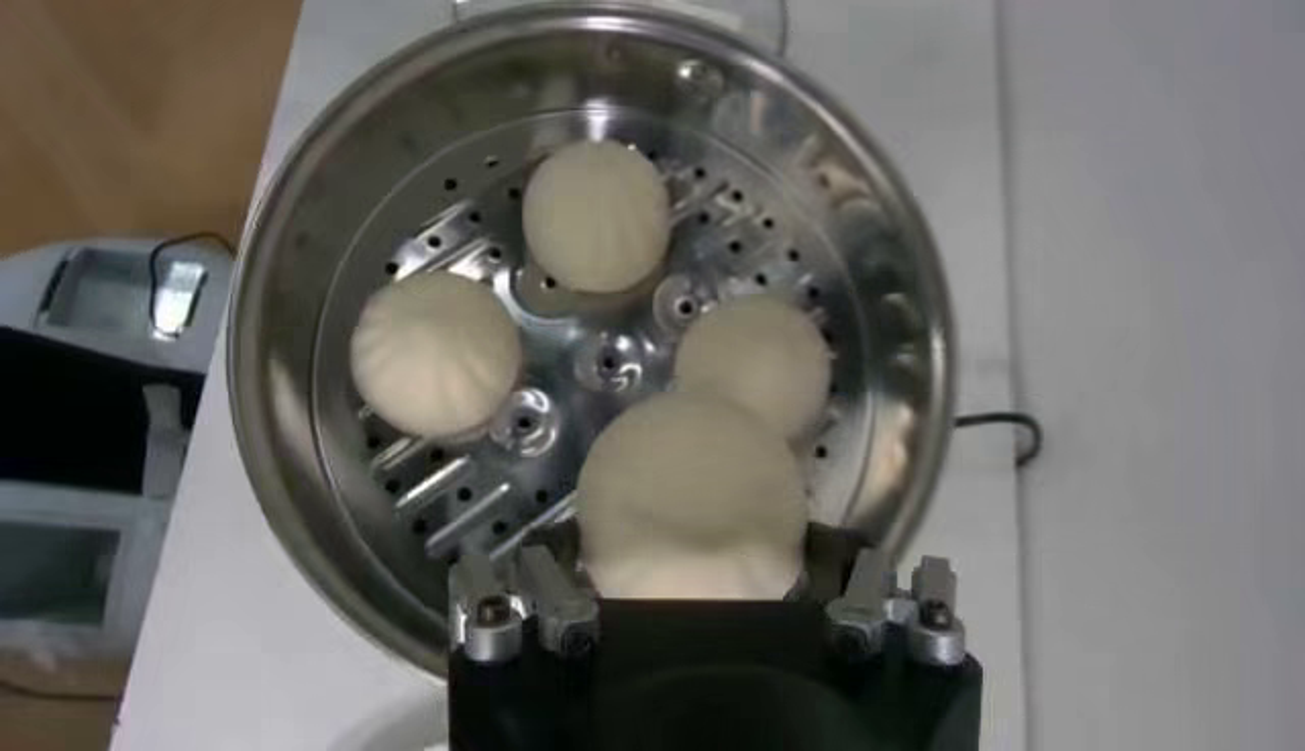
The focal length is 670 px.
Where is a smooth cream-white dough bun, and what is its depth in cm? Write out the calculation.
Location: (596, 219)
Edge pixels: (596, 143), (596, 292)
Span in the image = 292 − 143 = 149 px
Actual span ≈ 7.1 cm
Depth = focal length × actual span / span in the image = 670 × 7.1 / 149 = 31.9 cm
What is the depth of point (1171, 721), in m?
0.479
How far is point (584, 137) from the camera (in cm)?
36.7
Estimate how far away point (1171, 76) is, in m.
0.617
